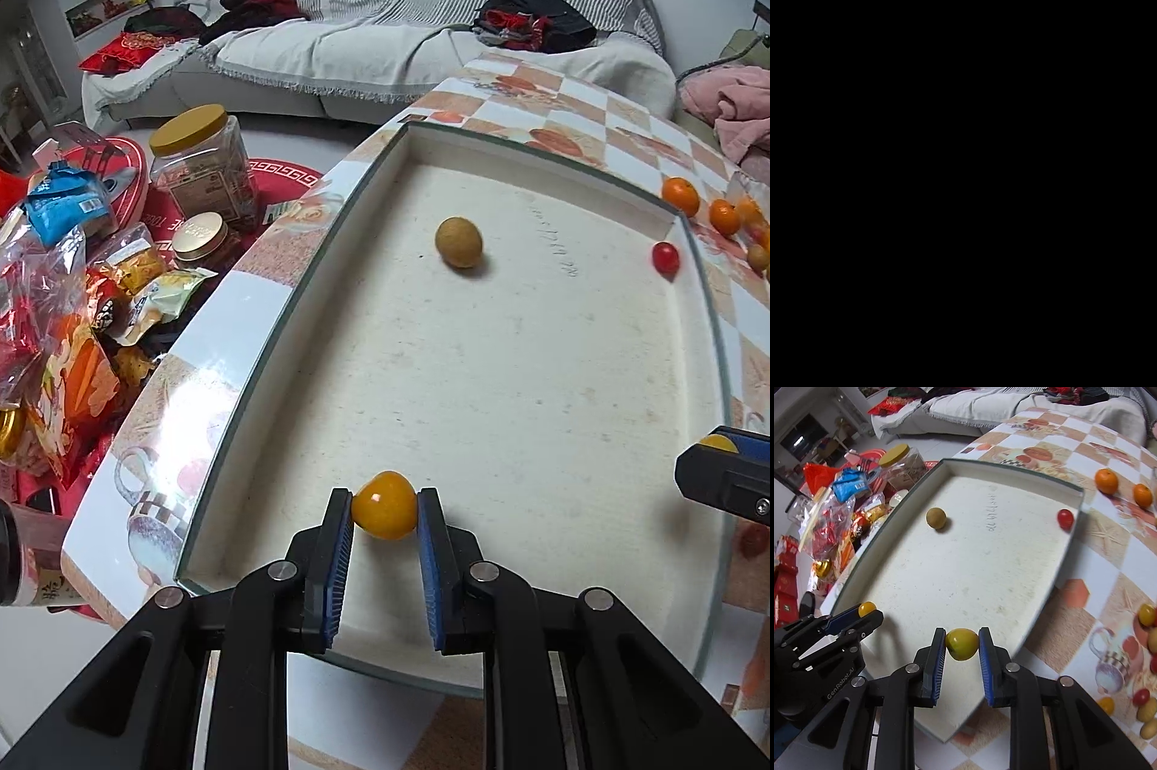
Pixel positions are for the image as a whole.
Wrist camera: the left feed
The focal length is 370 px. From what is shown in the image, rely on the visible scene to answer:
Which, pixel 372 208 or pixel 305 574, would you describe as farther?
pixel 372 208

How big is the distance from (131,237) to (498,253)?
0.473 m

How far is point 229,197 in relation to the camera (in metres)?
0.422

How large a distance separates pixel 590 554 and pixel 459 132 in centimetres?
25.9

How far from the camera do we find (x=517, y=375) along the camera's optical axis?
0.536 ft

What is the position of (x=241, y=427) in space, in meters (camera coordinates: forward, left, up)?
(0.129, 0.052, -0.015)

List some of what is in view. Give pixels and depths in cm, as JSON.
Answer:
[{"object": "orange-yellow tomato", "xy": [385, 514], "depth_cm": 10.8}, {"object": "brown longan", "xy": [460, 242], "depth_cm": 17.3}, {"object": "white tray", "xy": [503, 366], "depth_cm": 16.6}, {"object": "red cherry tomato", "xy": [664, 257], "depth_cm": 18.7}]

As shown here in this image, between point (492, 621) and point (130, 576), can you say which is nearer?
point (492, 621)

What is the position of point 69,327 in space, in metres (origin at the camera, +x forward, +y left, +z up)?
(0.269, 0.309, 0.061)

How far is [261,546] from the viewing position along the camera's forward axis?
0.446 ft

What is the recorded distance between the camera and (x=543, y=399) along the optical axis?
0.521ft

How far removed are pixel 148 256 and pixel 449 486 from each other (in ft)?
1.419

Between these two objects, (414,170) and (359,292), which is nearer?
(359,292)

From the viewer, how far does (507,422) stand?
6.09 inches

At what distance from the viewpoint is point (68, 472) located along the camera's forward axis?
0.929ft

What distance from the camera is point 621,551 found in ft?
0.424

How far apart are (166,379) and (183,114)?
43.2 cm

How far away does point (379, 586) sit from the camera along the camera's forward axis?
0.129 m
